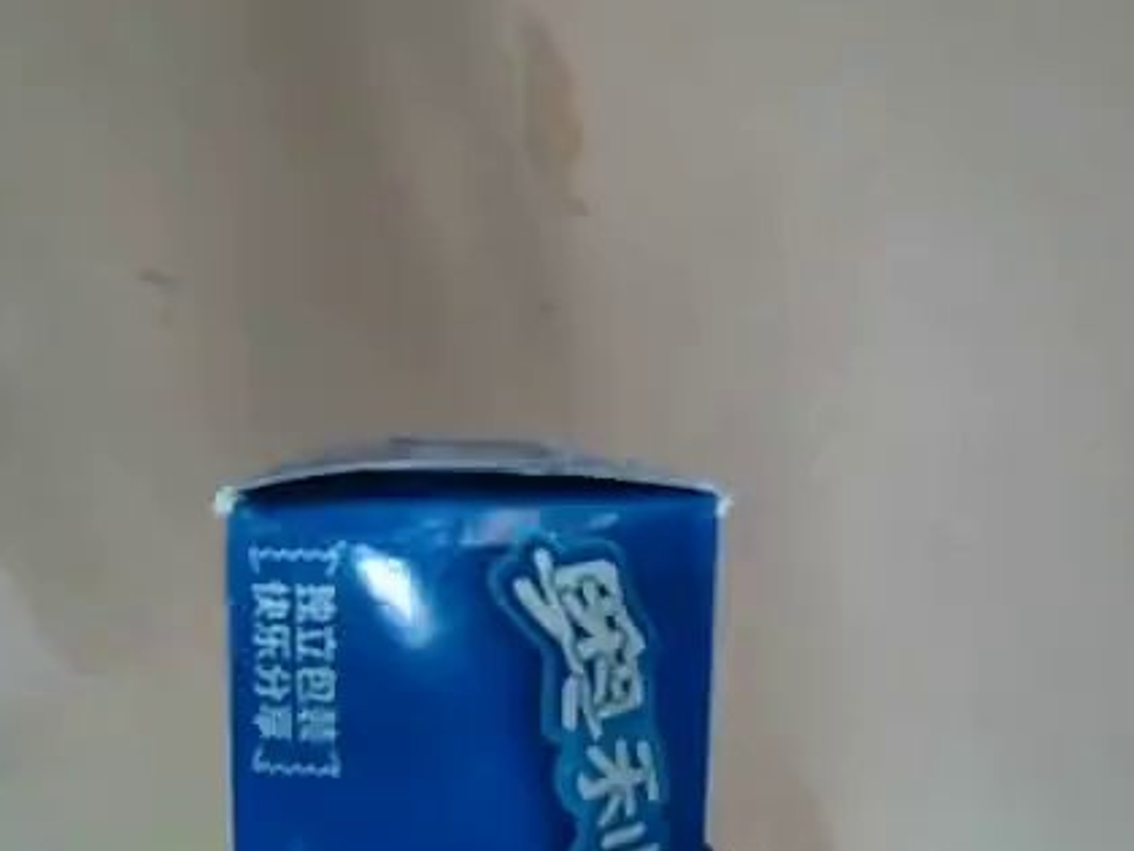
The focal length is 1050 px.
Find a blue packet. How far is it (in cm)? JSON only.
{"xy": [471, 625], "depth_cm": 9.5}
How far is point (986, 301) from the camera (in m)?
0.456
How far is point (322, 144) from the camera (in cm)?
45.1
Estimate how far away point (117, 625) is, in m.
0.628
